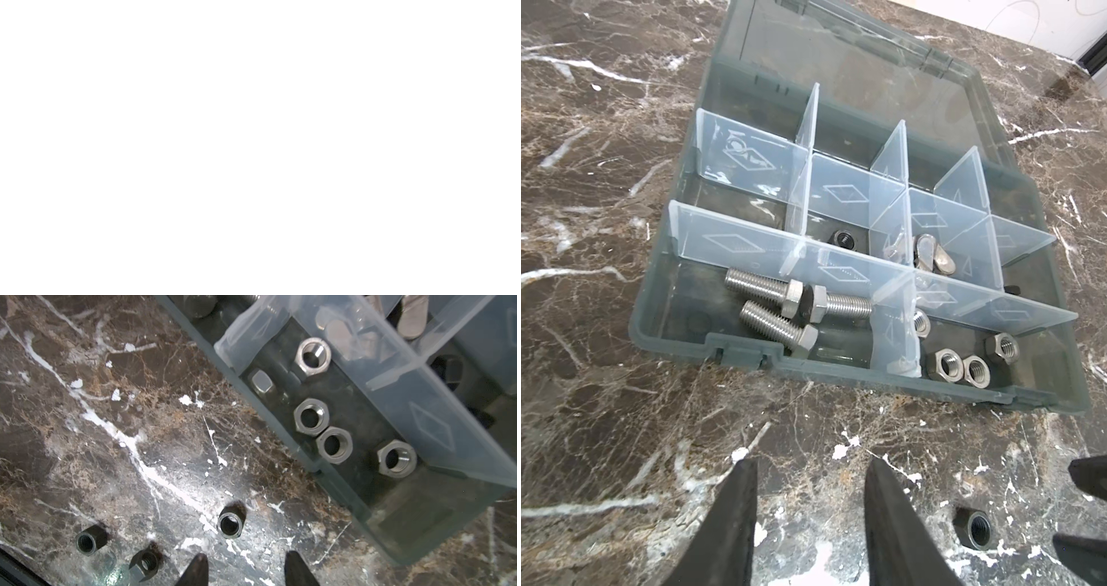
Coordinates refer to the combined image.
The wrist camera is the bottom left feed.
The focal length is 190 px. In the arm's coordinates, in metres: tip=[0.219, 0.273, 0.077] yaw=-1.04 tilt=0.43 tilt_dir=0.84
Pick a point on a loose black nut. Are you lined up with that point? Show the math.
Loose black nut: at (240, 515)
Where the gripper would land: (256, 513)
Offset right in the picture ≈ -0.012 m
Offset up in the picture ≈ 0.000 m
Picture right, in the arm's axes = (cos(yaw), sin(yaw)) = (cos(-1.04), sin(-1.04)) = (0.506, -0.862)
Picture up, in the arm's axes = (-sin(yaw), cos(yaw)) = (0.862, 0.506)
Move = offset right × picture right + offset up × picture up = -0.012 × (0.506, -0.862) + 0.000 × (0.862, 0.506) = (-0.006, 0.010) m
New position = tip + move = (0.219, 0.273) + (-0.006, 0.010) = (0.213, 0.283) m
Length of the move = √((-0.006)² + 0.010²) = 0.012 m
Lined up (within 0.02 m)? 0.012 < 0.02, so yes
